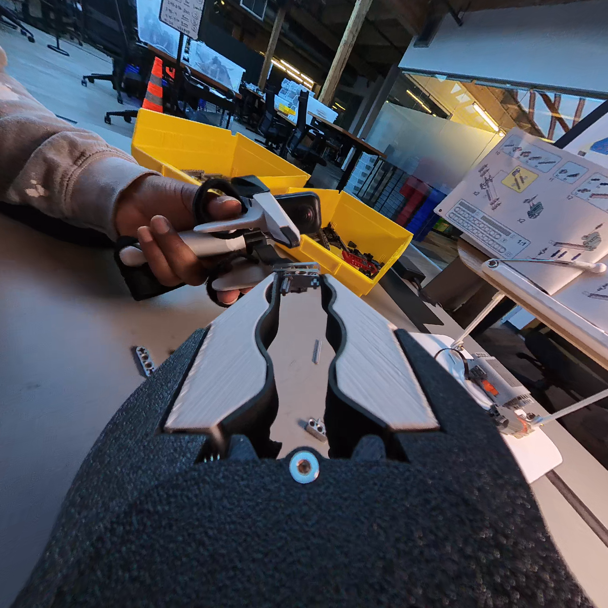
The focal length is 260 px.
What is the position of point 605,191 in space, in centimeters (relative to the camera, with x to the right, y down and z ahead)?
(32.1, -12.0, 27.1)

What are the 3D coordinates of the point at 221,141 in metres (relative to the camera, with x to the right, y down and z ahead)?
(-0.187, -0.368, 0.578)

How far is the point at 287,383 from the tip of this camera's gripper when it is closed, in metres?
0.136

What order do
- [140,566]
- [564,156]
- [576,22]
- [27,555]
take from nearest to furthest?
[140,566] → [27,555] → [564,156] → [576,22]

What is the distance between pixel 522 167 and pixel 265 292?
388mm

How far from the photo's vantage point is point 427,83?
4.813 meters

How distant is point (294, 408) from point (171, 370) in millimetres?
174

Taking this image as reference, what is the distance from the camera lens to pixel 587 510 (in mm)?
298

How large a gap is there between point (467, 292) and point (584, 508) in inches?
98.13

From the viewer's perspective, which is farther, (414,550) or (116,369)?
(116,369)

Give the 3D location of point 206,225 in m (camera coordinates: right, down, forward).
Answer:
(-0.064, -0.052, 0.169)

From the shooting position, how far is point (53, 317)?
20.0 cm

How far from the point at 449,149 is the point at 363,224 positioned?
4.930 metres

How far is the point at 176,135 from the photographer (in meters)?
0.465

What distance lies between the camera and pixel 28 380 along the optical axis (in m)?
0.163

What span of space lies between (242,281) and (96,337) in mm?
128

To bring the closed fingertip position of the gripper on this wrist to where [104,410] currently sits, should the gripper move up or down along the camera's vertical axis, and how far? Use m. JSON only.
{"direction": "down", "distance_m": 0.085}

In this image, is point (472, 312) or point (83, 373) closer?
point (83, 373)

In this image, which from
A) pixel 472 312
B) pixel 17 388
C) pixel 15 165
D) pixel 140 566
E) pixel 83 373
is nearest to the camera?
pixel 140 566

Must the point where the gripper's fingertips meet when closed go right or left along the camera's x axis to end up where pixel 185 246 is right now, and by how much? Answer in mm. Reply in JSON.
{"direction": "left", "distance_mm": 94}

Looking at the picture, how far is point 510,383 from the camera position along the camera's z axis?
0.359m

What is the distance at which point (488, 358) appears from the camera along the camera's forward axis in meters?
0.391

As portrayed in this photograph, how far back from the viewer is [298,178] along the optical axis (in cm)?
55.2

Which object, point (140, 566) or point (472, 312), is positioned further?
point (472, 312)

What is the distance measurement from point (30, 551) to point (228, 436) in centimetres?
14.3

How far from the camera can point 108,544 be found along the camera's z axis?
42mm

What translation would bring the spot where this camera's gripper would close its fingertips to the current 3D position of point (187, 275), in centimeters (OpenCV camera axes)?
(-9.5, -0.8, 5.6)
